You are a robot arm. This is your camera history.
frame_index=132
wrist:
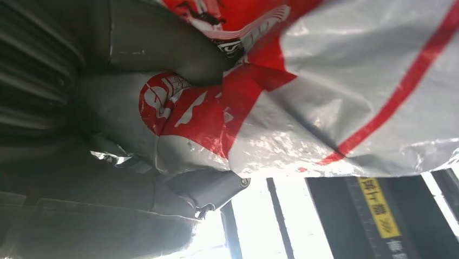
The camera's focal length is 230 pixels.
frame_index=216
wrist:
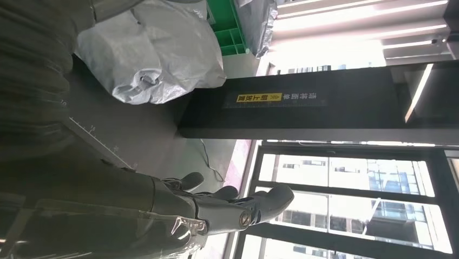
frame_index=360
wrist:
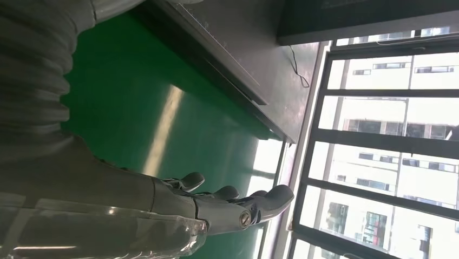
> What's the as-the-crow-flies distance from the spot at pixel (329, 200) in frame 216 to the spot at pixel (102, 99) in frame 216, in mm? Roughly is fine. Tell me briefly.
Best guess: 3076 millimeters.
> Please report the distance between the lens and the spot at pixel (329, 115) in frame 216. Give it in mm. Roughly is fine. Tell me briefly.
395 millimeters, roughly.
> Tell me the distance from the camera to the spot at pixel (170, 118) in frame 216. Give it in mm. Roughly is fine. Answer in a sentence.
It's about 483 millimeters away.
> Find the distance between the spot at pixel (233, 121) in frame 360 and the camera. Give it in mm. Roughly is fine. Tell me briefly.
About 606 millimeters.
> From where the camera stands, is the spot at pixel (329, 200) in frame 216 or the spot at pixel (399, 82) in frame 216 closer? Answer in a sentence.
It's the spot at pixel (399, 82) in frame 216.
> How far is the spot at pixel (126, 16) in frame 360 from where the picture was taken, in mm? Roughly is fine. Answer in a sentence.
It's about 351 millimeters away.
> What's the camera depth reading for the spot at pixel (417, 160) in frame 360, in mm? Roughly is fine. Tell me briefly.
Roughly 2590 millimeters from the viewpoint.
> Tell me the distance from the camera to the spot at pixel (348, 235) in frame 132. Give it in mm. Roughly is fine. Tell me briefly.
Roughly 313 millimeters from the viewpoint.
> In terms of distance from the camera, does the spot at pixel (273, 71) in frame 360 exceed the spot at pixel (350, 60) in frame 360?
no
